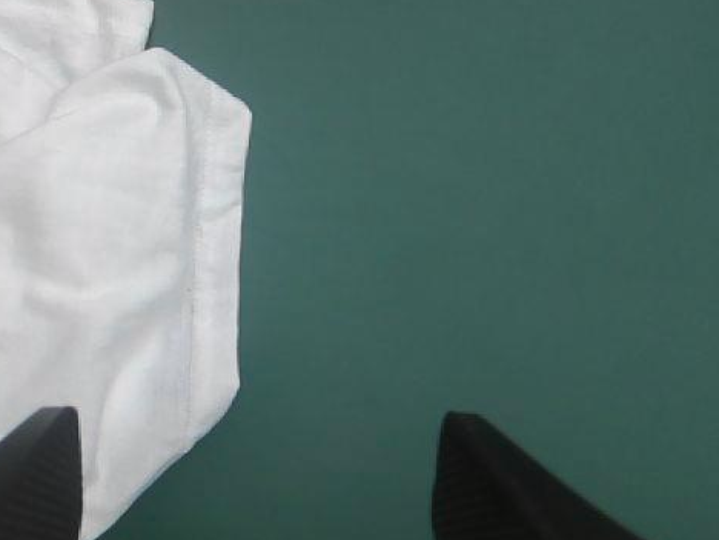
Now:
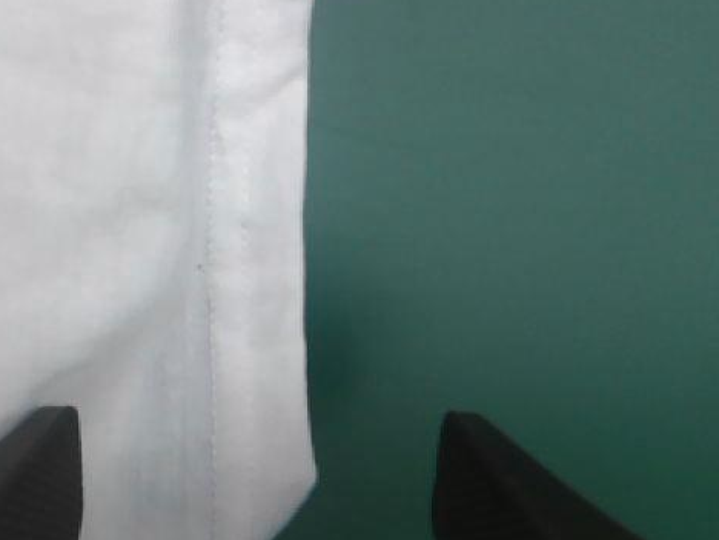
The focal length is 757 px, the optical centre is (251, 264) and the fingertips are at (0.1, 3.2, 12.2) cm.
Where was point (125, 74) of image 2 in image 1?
[162, 195]
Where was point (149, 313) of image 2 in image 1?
[165, 302]
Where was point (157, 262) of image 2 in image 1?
[170, 276]
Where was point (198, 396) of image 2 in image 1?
[185, 344]
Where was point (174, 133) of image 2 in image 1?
[181, 220]
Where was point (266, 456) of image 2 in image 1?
[216, 373]
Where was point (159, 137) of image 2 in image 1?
[174, 221]
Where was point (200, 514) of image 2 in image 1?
[183, 397]
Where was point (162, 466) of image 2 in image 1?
[167, 375]
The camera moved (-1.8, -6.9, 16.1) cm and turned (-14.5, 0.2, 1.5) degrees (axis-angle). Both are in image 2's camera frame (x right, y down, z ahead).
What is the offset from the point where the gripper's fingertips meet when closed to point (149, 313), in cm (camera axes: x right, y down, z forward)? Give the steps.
In image 1: (165, 302)
Lens distortion: small
With the camera's turn undone = (165, 302) rotated by (14.5, -0.2, -1.5) degrees = (159, 111)
Parallax in y = 111 − 313 = -202 px
Pixels from centre = 111 − 264 = -153 px
Depth = (focal length × move down − pixels from centre × move ahead) ÷ parallax = (757 × (-6.9) − (-153) × 16.1) ÷ (-202) = (-5223.3 − (-2463.3)) ÷ (-202) = -2760 ÷ (-202) = 13.7 cm
Right of the camera = (x − centre x) × depth ÷ focal length = (149 − 251) × 13.7 ÷ 757 = -1.8 cm
Down from the camera = (y − centre y) × depth ÷ focal length = (313 − 264) × 13.7 ÷ 757 = 0.9 cm
From the fingertips = (right, down, depth) − fingertips = (-1.8, 0.9, 13.7) − (0.1, 3.2, 12.2) = (-1.9, -2.3, 1.5) cm
Between the fingers? no
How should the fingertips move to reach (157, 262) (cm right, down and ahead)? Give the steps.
In image 1: (170, 276)
Lens distortion: small
With the camera's turn undone = (170, 276) rotated by (14.5, -0.2, -1.5) degrees = (163, 83)
Parallax in y = 83 − 262 = -179 px
Pixels from centre = 83 − 264 = -181 px
Depth = (focal length × move down − pixels from centre × move ahead) ÷ parallax = (757 × (-6.9) − (-181) × 16.1) ÷ (-179) = (-5223.3 − (-2914.1)) ÷ (-179) = -2309.2 ÷ (-179) = 12.9 cm
Right of the camera = (x − centre x) × depth ÷ focal length = (157 − 251) × 12.9 ÷ 757 = -1.6 cm
Down from the camera = (y − centre y) × depth ÷ focal length = (262 − 264) × 12.9 ÷ 757 = 0.0 cm
From the fingertips = (right, down, depth) − fingertips = (-1.6, 0.0, 12.9) − (0.1, 3.2, 12.2) = (-1.7, -3.2, 0.7) cm
Between the fingers? no
